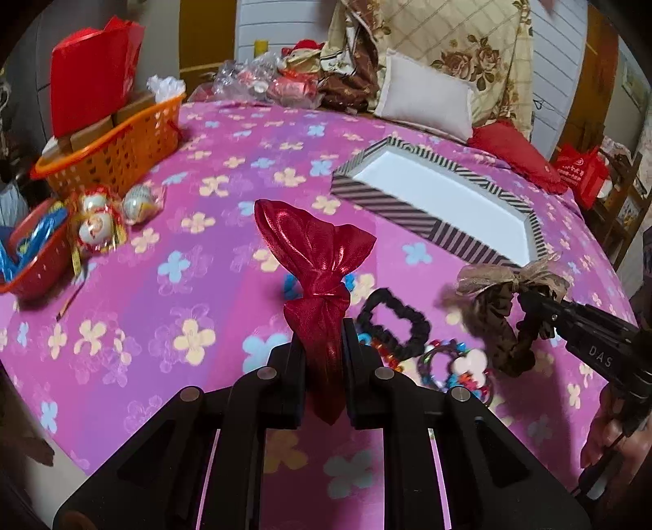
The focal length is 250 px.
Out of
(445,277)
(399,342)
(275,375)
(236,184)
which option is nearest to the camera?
(275,375)

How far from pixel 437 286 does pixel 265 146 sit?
39.0 cm

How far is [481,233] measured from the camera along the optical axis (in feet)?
1.07

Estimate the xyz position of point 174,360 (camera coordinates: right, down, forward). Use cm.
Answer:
(-12.1, 7.7, 17.1)

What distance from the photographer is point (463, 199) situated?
0.38m

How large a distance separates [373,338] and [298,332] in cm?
11.0

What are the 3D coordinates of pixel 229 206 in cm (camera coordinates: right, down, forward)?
(-11.9, -7.7, 30.2)

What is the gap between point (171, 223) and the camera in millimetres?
273

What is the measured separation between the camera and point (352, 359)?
85 mm

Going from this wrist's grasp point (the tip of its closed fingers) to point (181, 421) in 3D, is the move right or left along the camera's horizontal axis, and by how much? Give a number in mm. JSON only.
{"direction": "left", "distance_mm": 39}

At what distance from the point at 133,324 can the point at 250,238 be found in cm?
15.6

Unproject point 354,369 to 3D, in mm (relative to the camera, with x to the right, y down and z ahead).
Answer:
(11, 35, 81)

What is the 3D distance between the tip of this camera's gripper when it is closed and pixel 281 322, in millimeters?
85

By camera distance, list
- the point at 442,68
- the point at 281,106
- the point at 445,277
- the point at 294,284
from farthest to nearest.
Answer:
the point at 442,68 → the point at 281,106 → the point at 445,277 → the point at 294,284

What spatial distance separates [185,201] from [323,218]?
0.632 feet

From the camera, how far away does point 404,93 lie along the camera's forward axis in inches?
29.89

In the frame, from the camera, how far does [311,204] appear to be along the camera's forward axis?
1.049 feet

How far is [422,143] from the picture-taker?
53.6cm

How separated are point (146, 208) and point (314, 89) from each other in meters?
0.79

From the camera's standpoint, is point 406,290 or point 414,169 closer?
point 406,290

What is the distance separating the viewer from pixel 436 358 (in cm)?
19.5

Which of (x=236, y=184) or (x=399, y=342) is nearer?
(x=399, y=342)

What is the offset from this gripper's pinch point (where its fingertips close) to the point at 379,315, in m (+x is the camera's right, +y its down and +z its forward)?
(0.052, 0.010, 0.091)

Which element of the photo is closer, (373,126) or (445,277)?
(445,277)

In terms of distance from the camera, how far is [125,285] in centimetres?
20.7

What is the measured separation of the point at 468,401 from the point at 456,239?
25.2 centimetres

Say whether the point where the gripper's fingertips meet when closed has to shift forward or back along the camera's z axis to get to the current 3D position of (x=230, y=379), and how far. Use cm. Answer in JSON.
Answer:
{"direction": "forward", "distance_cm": 3.9}
